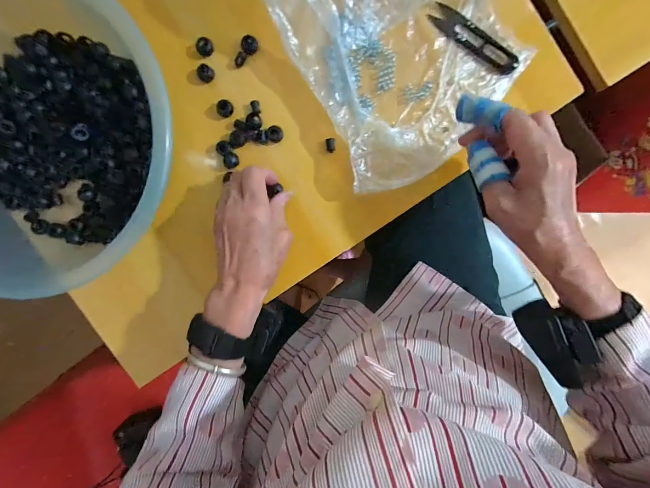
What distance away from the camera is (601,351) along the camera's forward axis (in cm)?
23.5

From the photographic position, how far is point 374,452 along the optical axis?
0.180 meters

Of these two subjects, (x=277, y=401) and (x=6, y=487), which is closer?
(x=277, y=401)

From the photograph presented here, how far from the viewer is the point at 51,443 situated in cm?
55.6

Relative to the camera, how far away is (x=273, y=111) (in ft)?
1.112

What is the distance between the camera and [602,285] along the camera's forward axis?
24.4 cm

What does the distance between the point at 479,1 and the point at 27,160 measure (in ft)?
1.653

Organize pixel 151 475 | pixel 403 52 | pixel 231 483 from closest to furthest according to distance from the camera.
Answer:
pixel 151 475 → pixel 231 483 → pixel 403 52

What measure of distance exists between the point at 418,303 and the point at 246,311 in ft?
0.697

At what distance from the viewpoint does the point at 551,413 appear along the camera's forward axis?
0.291 m

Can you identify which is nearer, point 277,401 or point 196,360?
point 196,360

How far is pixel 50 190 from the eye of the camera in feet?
1.148

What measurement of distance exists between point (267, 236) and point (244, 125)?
0.135 meters

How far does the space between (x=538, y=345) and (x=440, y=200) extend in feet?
0.758

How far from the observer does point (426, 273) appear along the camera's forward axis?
1.276 ft

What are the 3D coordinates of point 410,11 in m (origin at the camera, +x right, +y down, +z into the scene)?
(0.086, -0.235, 0.319)

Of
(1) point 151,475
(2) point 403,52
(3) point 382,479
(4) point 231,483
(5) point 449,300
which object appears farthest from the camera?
(5) point 449,300

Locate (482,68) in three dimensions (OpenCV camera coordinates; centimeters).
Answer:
(16.1, -18.0, 32.4)

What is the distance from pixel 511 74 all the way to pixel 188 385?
428 millimetres

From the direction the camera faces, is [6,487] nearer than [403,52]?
No

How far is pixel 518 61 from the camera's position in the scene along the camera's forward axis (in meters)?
0.318

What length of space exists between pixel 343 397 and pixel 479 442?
0.308ft

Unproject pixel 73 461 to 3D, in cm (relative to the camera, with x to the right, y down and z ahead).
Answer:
(-47.1, 40.8, 59.0)
